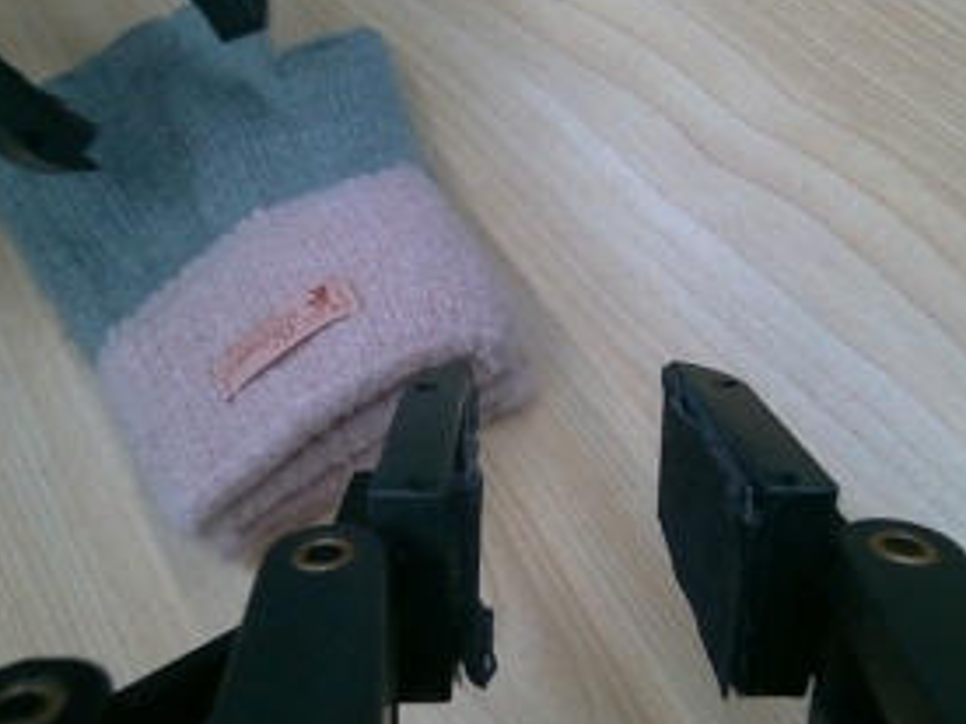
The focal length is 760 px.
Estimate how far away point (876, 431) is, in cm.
15.7
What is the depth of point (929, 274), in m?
0.168
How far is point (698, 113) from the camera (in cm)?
19.2
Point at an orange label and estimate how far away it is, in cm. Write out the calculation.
Position in the image: (323, 306)
Endpoints: (219, 378), (352, 287)
Size in pixels = sqrt((352 - 219)**2 + (378 - 287)**2) = 161 px
Real size ~ 3.1 cm
Distance = focal length * real size / size in pixels = 760 * 3.1 / 161 = 14.6 cm
